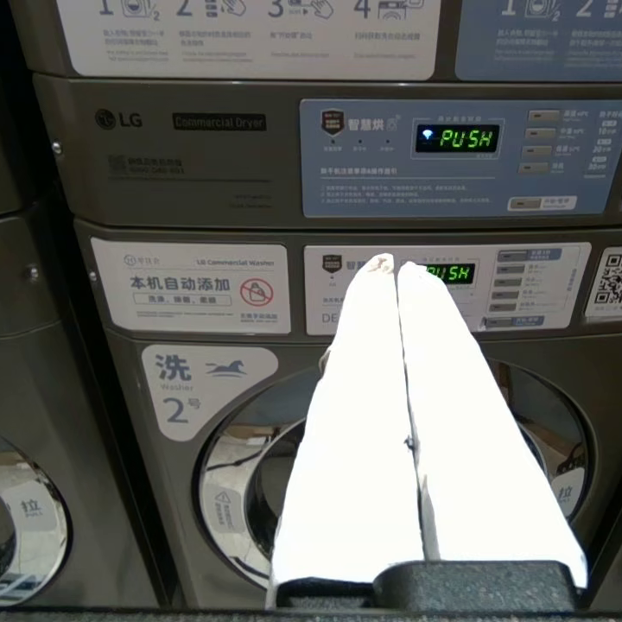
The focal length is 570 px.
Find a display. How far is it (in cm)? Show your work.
Pixel: (468, 138)
Edge pixels: (415, 139), (498, 139)
Apparent size = 498 - 415 = 83 px
Actual size ≈ 6.9 cm
Depth = focal length × actual size / apparent size = 570 × 6.9 / 83 = 47.4 cm
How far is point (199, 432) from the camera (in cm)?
67.7
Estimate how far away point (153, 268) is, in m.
0.543
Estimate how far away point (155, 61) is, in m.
0.433
